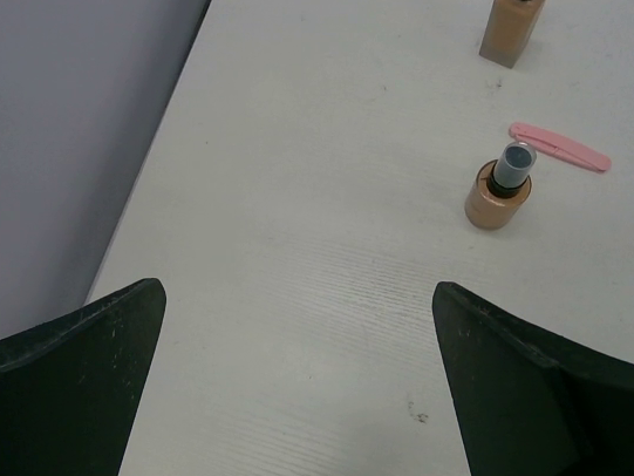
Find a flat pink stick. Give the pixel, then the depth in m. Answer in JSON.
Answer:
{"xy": [559, 148], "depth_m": 0.356}

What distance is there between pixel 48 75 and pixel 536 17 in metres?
0.367

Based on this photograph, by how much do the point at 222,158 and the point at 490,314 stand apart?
0.331 meters

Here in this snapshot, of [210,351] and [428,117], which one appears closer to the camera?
[210,351]

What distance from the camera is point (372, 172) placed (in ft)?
1.239

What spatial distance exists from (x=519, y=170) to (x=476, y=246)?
9.5cm

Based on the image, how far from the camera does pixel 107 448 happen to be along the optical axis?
0.361 ft

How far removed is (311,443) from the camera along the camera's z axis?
328 millimetres

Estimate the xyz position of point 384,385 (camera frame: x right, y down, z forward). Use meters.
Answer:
(0.049, 0.106, 0.331)

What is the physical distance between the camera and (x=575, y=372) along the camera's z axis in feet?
0.244

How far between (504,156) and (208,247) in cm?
23.7

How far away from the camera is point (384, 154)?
1.248 ft

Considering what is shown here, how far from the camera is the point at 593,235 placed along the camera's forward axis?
337 mm

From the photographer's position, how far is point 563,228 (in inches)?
13.47

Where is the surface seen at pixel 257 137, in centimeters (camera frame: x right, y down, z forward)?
(-5.2, -8.8, 40.3)

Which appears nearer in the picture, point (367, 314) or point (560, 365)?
point (560, 365)

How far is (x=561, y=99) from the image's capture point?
0.370 m

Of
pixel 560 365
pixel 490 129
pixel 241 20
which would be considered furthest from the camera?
pixel 241 20
